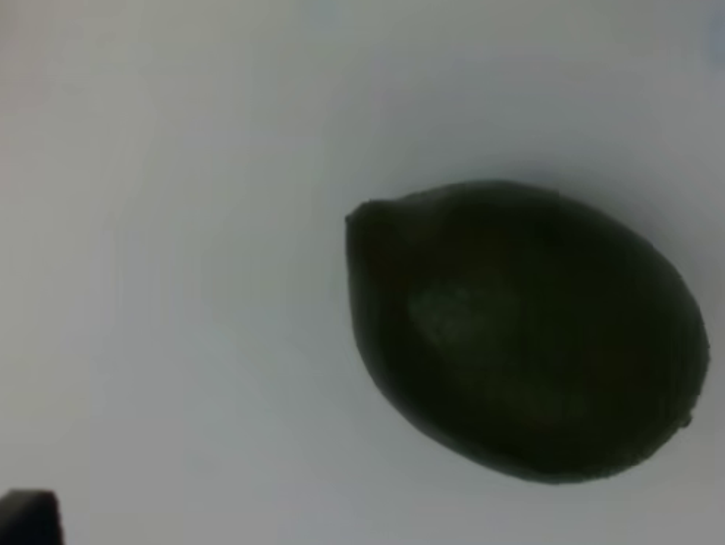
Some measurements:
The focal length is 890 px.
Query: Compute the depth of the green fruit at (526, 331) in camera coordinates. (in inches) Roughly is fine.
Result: That's 7 inches.
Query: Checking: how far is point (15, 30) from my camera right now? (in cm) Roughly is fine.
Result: Its depth is about 22 centimetres.
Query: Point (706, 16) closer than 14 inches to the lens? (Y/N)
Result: Y
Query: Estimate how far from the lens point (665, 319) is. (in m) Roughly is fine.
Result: 0.18 metres.
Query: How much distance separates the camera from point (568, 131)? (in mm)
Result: Somewhere near 218 millimetres.
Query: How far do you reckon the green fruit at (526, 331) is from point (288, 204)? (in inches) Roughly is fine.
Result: Around 3 inches.
